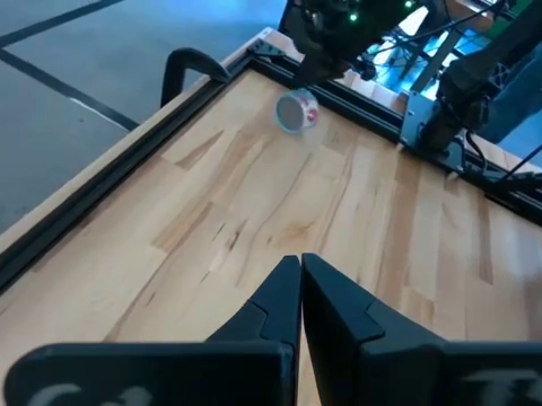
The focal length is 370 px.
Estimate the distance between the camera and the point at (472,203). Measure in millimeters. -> About 628 mm
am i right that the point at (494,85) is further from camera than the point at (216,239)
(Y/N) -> Y
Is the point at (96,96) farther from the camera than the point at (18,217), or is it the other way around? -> The point at (96,96)
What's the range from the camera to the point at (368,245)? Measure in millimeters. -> About 488 mm
